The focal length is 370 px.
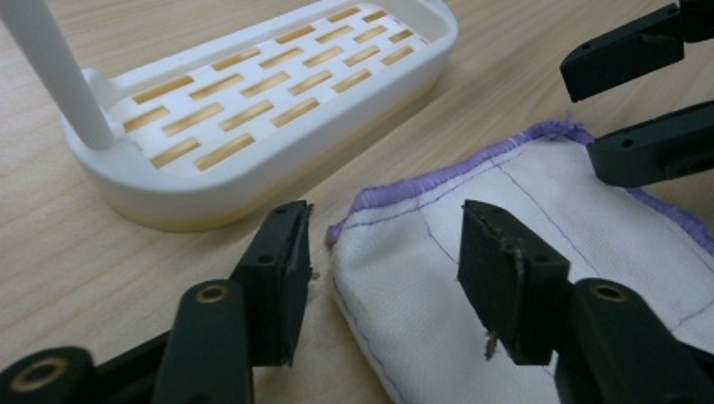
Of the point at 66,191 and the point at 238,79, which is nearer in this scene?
the point at 66,191

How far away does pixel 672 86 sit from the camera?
23.3cm

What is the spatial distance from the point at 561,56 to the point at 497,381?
0.211 meters

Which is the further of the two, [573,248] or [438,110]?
[438,110]

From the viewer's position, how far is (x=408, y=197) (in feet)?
0.438

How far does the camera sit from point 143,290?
0.349 feet

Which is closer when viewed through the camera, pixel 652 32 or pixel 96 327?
pixel 96 327

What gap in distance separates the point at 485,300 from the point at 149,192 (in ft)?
0.293

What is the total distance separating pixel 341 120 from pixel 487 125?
0.275 ft

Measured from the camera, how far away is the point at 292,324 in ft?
0.257

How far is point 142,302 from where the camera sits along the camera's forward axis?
0.105 meters

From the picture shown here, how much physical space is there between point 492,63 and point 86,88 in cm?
19.2

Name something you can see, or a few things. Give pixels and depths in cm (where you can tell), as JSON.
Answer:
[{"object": "rack", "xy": [253, 159], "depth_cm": 10.9}, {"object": "cloth", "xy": [522, 219]}]

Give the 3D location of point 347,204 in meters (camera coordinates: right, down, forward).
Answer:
(-0.004, 0.001, 0.136)

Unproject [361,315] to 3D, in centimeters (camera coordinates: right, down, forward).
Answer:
(0.1, 3.4, 11.0)

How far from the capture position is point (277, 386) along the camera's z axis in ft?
0.330

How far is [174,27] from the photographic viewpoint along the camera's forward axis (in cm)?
16.8

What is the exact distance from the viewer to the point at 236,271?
7.0 centimetres
